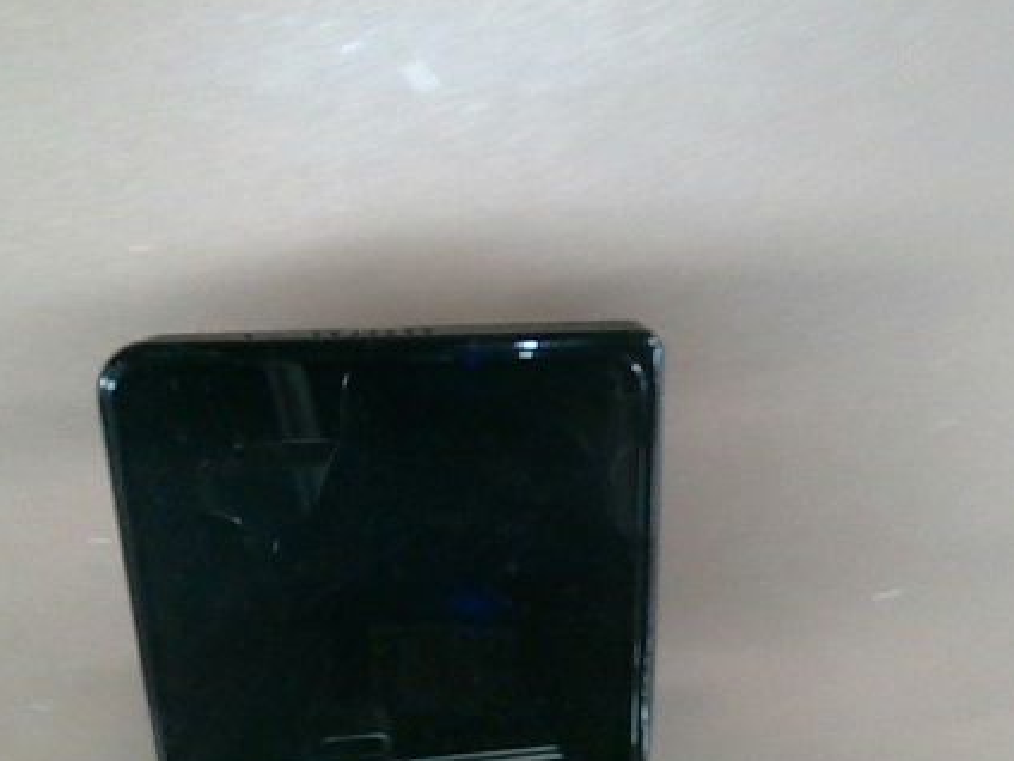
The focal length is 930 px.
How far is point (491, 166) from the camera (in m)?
0.166
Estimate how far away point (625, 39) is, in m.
0.159
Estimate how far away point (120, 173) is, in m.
0.167
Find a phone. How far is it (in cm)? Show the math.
Position in the image: (391, 532)
Opposite edges: (149, 691), (646, 691)
Size in pixels = 646 - 149 = 497 px
True size ≈ 6.7 cm
Distance from the camera = focal length * true size / size in pixels = 930 * 6.7 / 497 = 12.5 cm
